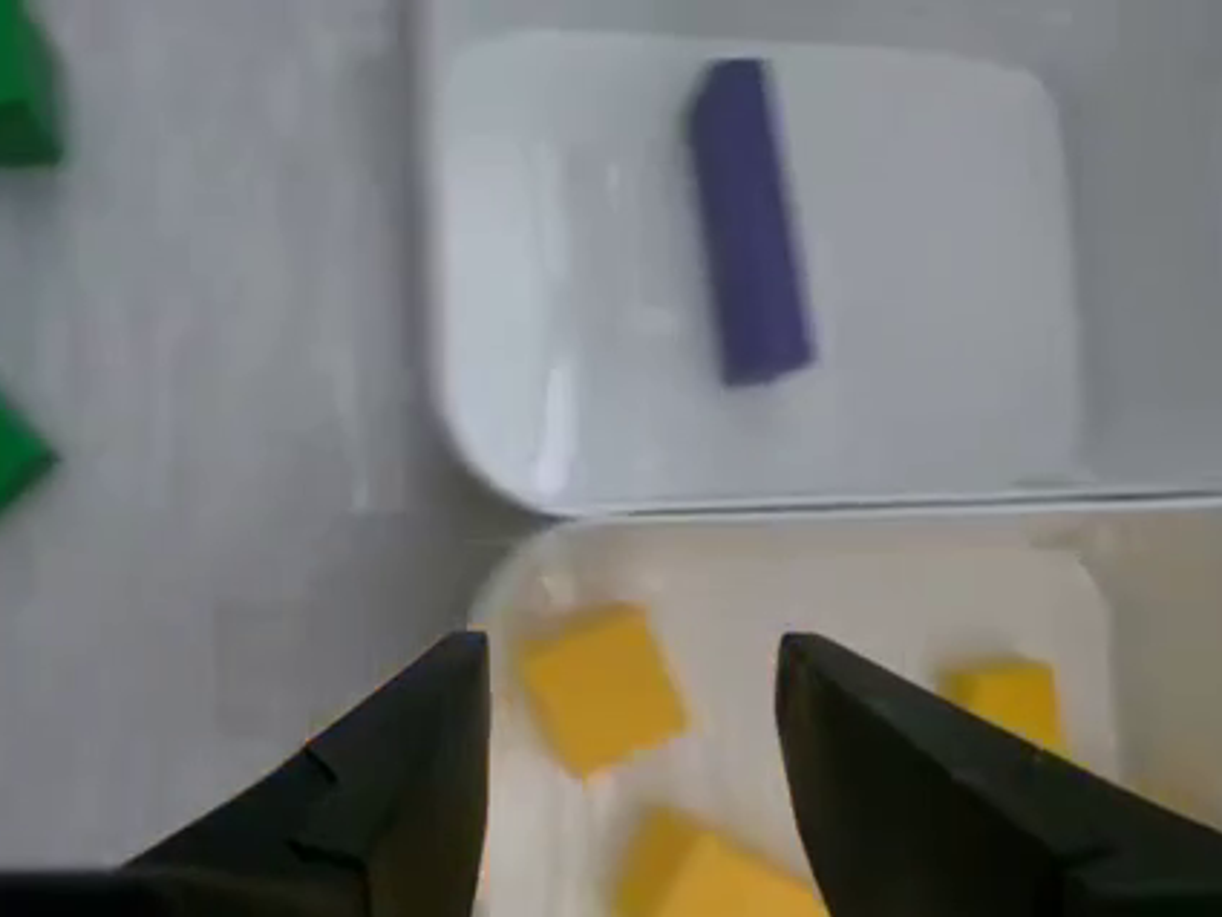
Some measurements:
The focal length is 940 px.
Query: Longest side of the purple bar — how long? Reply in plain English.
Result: From one end to the other, the purple bar is roughly 0.085 m.
